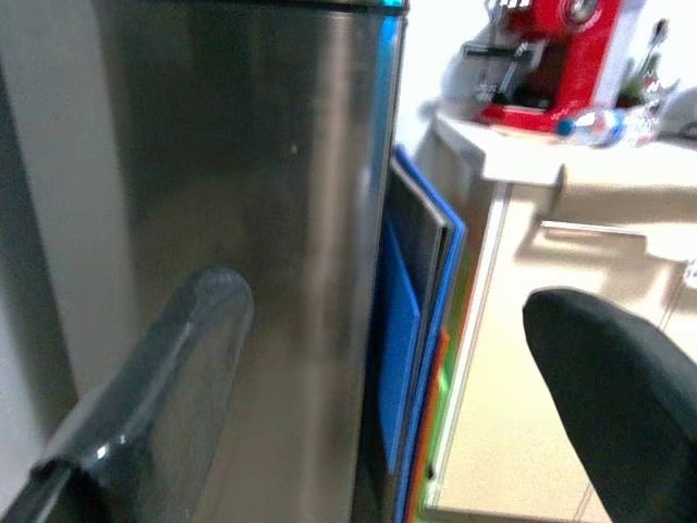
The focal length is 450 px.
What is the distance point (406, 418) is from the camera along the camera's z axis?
2.086ft

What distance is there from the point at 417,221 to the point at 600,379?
1.720 feet

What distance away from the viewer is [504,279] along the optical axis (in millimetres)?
630

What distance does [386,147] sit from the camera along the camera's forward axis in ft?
1.721

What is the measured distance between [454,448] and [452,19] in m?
0.895

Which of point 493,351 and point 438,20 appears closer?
point 493,351

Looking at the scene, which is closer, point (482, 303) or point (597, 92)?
point (482, 303)

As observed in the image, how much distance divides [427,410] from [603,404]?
0.567 metres

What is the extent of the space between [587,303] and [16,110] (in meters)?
0.615

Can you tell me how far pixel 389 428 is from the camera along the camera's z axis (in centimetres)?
67.1

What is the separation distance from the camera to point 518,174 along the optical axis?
55.4 cm

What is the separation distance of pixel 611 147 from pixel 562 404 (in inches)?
28.99

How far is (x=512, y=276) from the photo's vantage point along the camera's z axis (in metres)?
0.627

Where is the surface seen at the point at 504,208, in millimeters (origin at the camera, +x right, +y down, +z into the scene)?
(200, -69, 587)

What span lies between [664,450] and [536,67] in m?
0.997

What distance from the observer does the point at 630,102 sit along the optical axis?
0.945m

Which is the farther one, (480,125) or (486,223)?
(480,125)

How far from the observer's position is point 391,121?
515 mm

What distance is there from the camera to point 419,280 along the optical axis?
1.849 feet

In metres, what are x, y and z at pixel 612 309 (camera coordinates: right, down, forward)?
(0.048, 0.009, 0.081)

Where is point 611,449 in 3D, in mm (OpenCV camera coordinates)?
(43, 32, 74)

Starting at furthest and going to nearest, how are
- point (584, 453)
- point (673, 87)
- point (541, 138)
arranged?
1. point (673, 87)
2. point (541, 138)
3. point (584, 453)

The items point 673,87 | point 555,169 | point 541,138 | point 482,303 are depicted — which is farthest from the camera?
point 673,87
